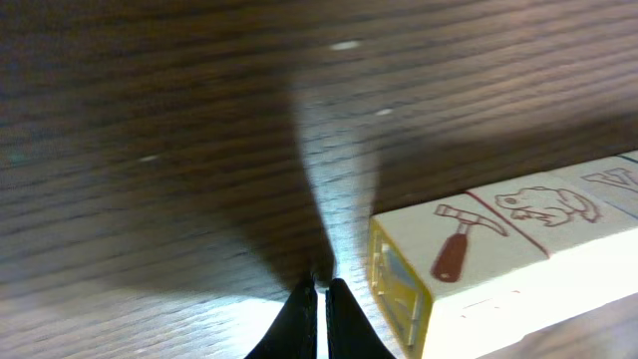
**What depth does the camera see pixel (x=175, y=285) at?
A: 8.0 cm B: 25.4 cm C: 14.3 cm**
A

**please estimate depth for pixel (x=276, y=177)
A: 27.0 cm B: 11.4 cm C: 17.5 cm D: 7.4 cm**
D

**Using depth, how far is pixel (x=307, y=147) from pixel (x=259, y=261)?
A: 3.4 cm B: 1.6 cm**
A

**What's the length of the vector from pixel (x=175, y=285) to pixel (x=324, y=302)?
A: 1.1 cm B: 4.3 cm C: 2.7 cm D: 1.7 cm**
B

**How far into the scene is pixel (x=324, y=302), counting from the camera?
A: 33.5 cm B: 18.2 cm C: 5.4 cm D: 9.9 cm**
D

**Say the depth of pixel (x=481, y=14).
A: 10.5 cm B: 7.0 cm**
B

**Determine the distance from pixel (x=137, y=140) to pixel (x=276, y=177). Give it in centimetres.**
2.9 cm

